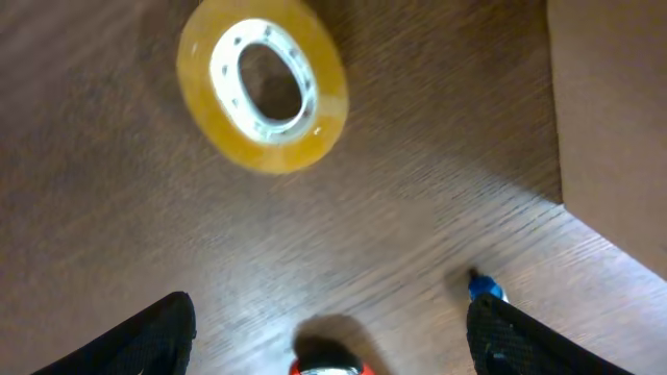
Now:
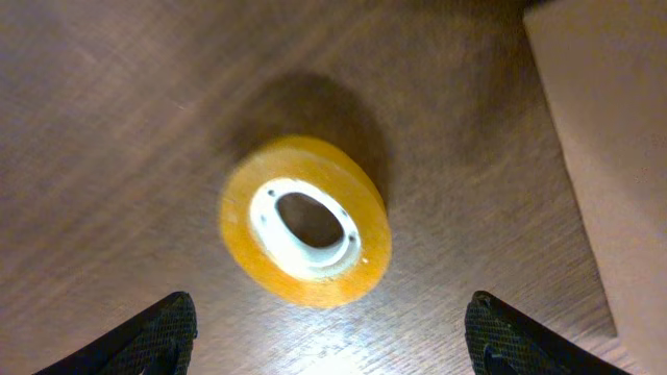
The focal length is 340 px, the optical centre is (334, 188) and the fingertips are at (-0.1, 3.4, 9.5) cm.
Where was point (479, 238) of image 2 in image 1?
[456, 89]
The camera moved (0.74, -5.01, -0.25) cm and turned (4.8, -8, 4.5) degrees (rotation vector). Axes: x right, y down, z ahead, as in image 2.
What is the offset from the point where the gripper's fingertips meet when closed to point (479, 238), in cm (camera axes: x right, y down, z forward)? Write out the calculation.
In image 1: (456, 89)
Lens distortion: small
With the camera's turn undone = (456, 89) rotated by (-4.8, 8, -4.5) degrees = (502, 103)
Shift in y = 103 − 238 = -135 px
Pixels from centre = 103 − 188 = -85 px
Depth = (focal length × move down − pixels from centre × move ahead) ÷ shift = (340 × (-5.01) − (-85) × (-0.25)) ÷ (-135) = (-1703.4 − 21.25) ÷ (-135) = -1724.65 ÷ (-135) = 12.8 cm
Right of the camera = (x − centre x) × depth ÷ focal length = (479 − 334) × 12.8 ÷ 340 = 5.5 cm
Down from the camera = (y − centre y) × depth ÷ focal length = (238 − 188) × 12.8 ÷ 340 = 1.9 cm
From the fingertips = (right, down, depth) − fingertips = (5.5, 1.9, 12.8) − (-0.1, 3.4, 9.5) = (5.6, -1.5, 3.3) cm
Between the fingers? no
